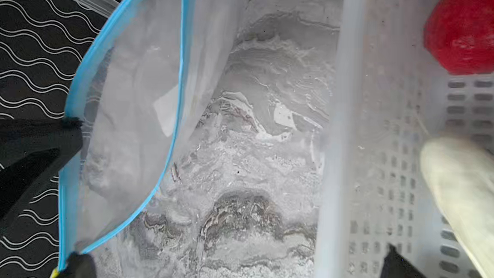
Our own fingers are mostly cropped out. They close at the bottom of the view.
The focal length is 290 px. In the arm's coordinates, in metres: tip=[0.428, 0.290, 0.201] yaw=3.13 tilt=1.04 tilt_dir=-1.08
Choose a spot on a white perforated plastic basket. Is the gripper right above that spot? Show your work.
White perforated plastic basket: pixel (371, 150)
Going straight down, the gripper lands at: (333, 255)
Gap right in the image ≈ 0.023 m
Gap up in the image ≈ 0.054 m
Image right, in the arm's axes = (cos(yaw), sin(yaw)) = (cos(3.13), sin(3.13)) = (-1.000, 0.012)
Image up, in the arm's axes = (-sin(yaw), cos(yaw)) = (-0.012, -1.000)
Move = gap right × image right + gap up × image up = 0.023 × (-1.000, 0.012) + 0.054 × (-0.012, -1.000) = (-0.024, -0.054) m
New position = tip + move = (0.428, 0.290) + (-0.024, -0.054) = (0.404, 0.236) m
Distance to move = √((-0.024)² + (-0.054)²) = 0.059 m
Lined up (within 0.02 m)? 0.059 ≥ 0.02, so no
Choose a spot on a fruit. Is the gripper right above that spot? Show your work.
Fruit: pixel (480, 26)
Going straight down, the gripper lands at: (333, 255)
Gap right in the image ≈ 0.094 m
Gap up in the image ≈ 0.120 m
Image right, in the arm's axes = (cos(yaw), sin(yaw)) = (cos(3.13), sin(3.13)) = (-1.000, 0.012)
Image up, in the arm's axes = (-sin(yaw), cos(yaw)) = (-0.012, -1.000)
Move = gap right × image right + gap up × image up = 0.094 × (-1.000, 0.012) + 0.120 × (-0.012, -1.000) = (-0.095, -0.119) m
New position = tip + move = (0.428, 0.290) + (-0.095, -0.119) = (0.333, 0.171) m
Distance to move = √((-0.095)² + (-0.119)²) = 0.152 m
Lined up (within 0.02 m)? 0.152 ≥ 0.02, so no
